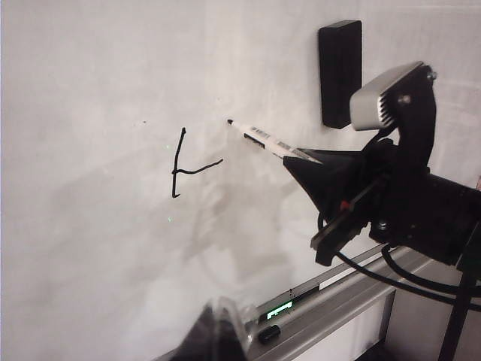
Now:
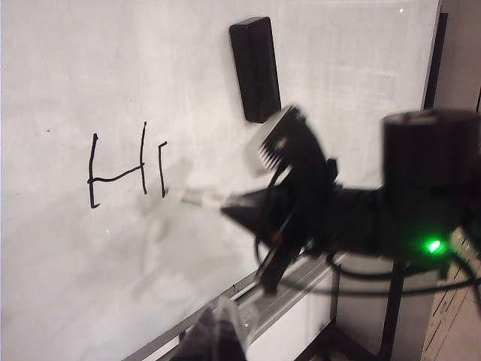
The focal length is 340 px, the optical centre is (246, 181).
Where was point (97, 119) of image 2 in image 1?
[187, 114]
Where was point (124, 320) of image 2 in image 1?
[187, 308]
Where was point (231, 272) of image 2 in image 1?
[290, 276]
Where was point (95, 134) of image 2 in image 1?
[183, 129]
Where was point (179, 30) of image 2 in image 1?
[271, 31]
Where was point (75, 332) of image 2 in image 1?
[144, 312]
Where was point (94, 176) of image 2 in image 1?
[178, 167]
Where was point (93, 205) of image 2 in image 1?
[174, 195]
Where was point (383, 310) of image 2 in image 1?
[439, 338]
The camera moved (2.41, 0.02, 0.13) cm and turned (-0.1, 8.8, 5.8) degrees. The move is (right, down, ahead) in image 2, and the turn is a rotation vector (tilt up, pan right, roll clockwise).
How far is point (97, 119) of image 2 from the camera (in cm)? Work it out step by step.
In image 1: (187, 114)
Lens distortion: small
Corrected for the turn = (187, 114) rotated by (0.1, -8.8, -5.8) degrees = (124, 120)
Parallax in x = 124 − 97 = 27 px
Pixels from centre = 124 − 246 = -122 px
Depth = (focal length × move right − pixels from centre × move ahead) ÷ parallax = (340 × 2.41 − (-122) × 0.13) ÷ 27 = (819.4 − (-15.86)) ÷ 27 = 835.26 ÷ 27 = 30.9 cm
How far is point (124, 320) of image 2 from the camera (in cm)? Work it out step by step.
In image 1: (187, 308)
Lens distortion: small
Corrected for the turn = (187, 308) rotated by (0.1, -8.8, -5.8) degrees = (145, 320)
Parallax in x = 145 − 124 = 21 px
Pixels from centre = 145 − 246 = -101 px
Depth = (focal length × move right − pixels from centre × move ahead) ÷ parallax = (340 × 2.41 − (-101) × 0.13) ÷ 21 = (819.4 − (-13.13)) ÷ 21 = 832.53 ÷ 21 = 39.6 cm
